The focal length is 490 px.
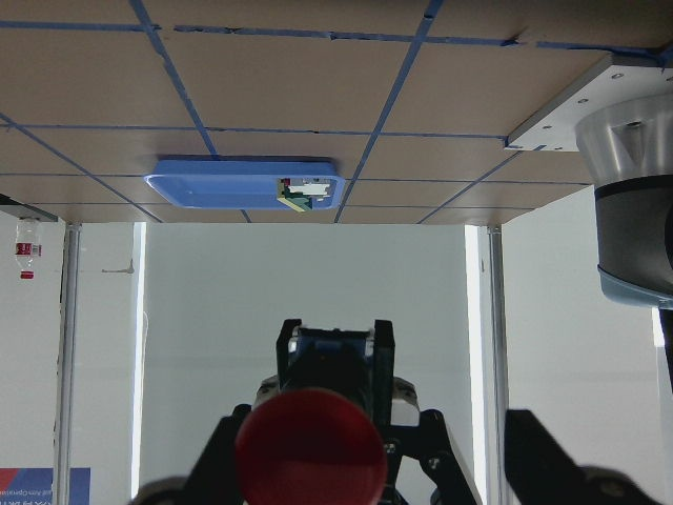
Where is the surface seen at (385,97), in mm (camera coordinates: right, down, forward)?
(54, -181, 569)

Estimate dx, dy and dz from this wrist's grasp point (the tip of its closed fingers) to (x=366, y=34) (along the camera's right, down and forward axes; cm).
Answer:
(1.3, -25.3, 27.6)

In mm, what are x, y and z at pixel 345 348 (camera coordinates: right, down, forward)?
(3, 36, 184)

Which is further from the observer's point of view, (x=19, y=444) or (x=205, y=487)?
(x=19, y=444)

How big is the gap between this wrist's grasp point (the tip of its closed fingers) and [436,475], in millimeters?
59

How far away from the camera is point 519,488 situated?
0.137 meters

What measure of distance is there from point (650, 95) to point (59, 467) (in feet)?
4.767

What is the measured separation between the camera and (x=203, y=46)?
45.6cm

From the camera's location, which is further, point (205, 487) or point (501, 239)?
point (501, 239)

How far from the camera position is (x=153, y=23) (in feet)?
1.367

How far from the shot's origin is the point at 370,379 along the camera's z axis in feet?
0.614

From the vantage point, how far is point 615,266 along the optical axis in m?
0.572

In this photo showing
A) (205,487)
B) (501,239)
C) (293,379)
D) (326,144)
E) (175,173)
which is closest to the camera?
(205,487)

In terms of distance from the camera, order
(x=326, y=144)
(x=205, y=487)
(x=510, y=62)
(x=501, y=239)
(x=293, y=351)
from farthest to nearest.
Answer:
(x=501, y=239) > (x=326, y=144) > (x=510, y=62) > (x=293, y=351) > (x=205, y=487)

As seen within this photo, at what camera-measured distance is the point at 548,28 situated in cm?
43.2

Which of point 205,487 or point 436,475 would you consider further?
point 436,475

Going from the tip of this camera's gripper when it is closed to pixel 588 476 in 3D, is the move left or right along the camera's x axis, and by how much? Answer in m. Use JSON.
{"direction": "right", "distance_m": 0.045}

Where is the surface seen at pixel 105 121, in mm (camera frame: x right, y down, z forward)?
(-300, -169, 628)

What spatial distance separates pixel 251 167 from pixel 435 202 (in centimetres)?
49.1

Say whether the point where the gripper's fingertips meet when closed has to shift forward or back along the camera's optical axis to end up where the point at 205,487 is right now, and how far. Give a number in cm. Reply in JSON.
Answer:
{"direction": "back", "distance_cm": 4.9}

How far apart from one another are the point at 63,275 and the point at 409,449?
51.76 inches

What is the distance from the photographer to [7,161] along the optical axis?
0.788 meters

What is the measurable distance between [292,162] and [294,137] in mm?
108

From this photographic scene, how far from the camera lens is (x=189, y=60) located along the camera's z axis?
0.479 metres

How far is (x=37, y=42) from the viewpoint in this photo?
442 millimetres

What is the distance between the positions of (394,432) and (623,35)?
43.2cm

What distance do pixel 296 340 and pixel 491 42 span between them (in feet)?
1.251
